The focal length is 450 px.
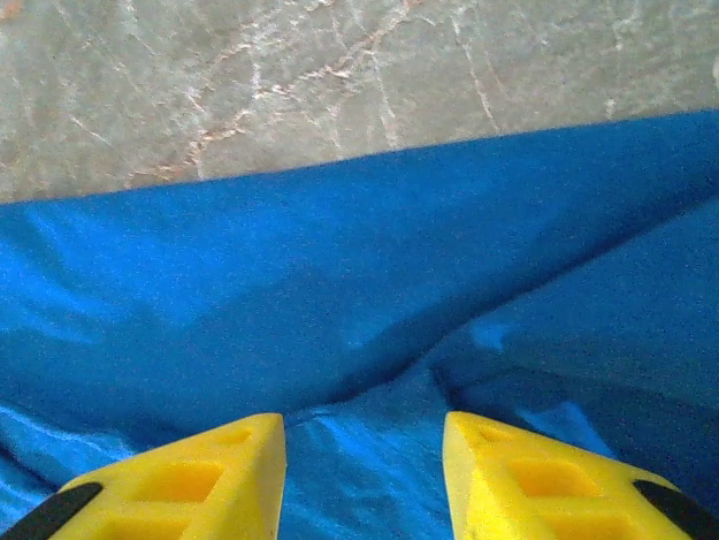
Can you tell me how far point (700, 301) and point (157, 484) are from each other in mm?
95

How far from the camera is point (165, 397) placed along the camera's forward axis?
0.535 feet

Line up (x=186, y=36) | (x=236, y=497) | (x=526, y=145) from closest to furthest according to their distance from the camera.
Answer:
(x=236, y=497)
(x=526, y=145)
(x=186, y=36)

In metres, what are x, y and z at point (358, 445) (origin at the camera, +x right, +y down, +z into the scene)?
(0.000, 0.045, 0.117)

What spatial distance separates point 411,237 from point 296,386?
57 millimetres

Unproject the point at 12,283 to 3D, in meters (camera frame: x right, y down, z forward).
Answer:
(-0.162, 0.006, 0.209)

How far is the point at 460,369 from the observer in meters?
0.102

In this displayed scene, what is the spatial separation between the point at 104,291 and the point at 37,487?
0.142m

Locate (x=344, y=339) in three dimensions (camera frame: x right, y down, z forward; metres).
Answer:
(-0.004, 0.019, 0.121)

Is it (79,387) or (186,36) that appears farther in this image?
(79,387)

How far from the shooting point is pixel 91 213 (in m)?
0.174

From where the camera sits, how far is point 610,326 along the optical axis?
0.085 m

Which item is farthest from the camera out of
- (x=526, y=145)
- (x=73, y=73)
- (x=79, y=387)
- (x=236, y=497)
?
(x=79, y=387)

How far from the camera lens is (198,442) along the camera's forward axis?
0.253ft

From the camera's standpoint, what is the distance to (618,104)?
0.293 ft

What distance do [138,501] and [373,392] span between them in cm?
6.4

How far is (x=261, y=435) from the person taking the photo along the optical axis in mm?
80

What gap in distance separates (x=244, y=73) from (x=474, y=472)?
122mm

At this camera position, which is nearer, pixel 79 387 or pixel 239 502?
pixel 239 502

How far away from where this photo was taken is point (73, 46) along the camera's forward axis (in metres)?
0.170

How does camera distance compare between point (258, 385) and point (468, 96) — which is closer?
point (468, 96)

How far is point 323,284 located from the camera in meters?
0.123

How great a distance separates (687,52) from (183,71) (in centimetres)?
13.6
